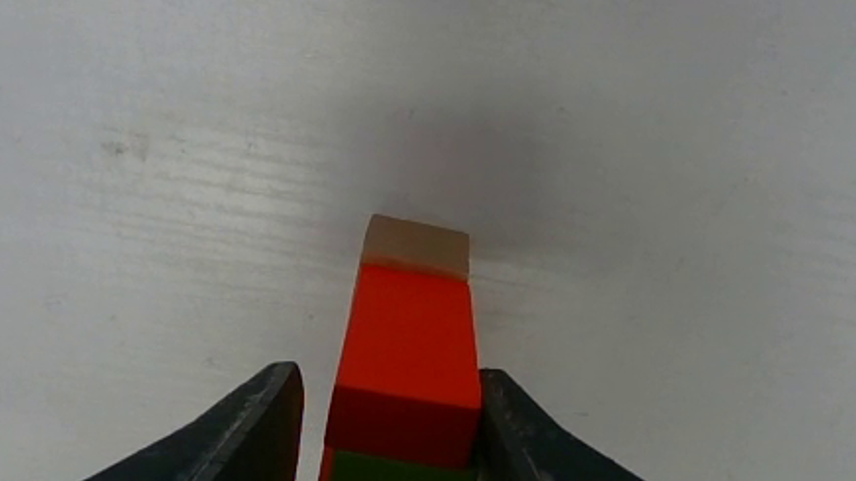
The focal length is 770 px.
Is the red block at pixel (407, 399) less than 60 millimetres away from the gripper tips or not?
Yes

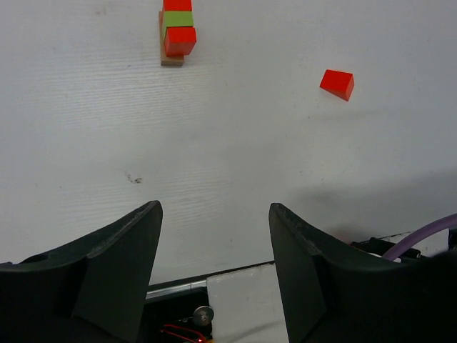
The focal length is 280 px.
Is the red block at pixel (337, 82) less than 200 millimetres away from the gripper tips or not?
No

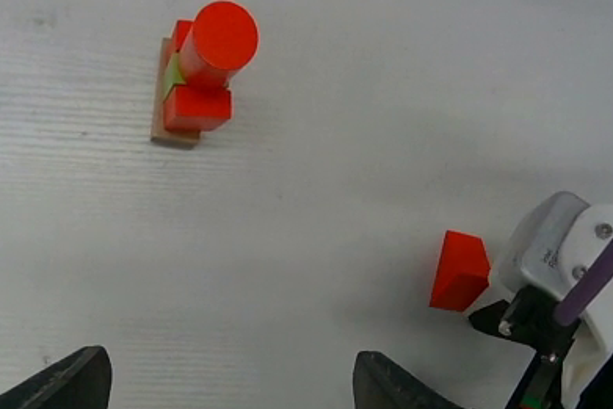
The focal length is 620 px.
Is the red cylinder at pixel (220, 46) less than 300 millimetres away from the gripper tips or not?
Yes

